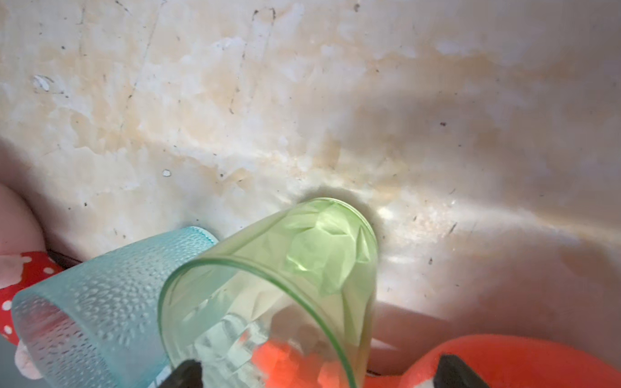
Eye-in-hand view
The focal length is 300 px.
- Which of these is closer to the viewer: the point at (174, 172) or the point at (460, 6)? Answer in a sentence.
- The point at (460, 6) is nearer the lens.
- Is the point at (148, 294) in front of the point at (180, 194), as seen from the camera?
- yes
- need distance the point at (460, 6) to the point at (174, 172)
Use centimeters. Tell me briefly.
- Roughly 19 centimeters.
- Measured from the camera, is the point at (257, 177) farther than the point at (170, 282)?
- yes
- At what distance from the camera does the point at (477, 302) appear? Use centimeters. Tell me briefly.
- Estimated at 16 centimeters.
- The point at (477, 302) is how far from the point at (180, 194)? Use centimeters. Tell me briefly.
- roughly 20 centimeters
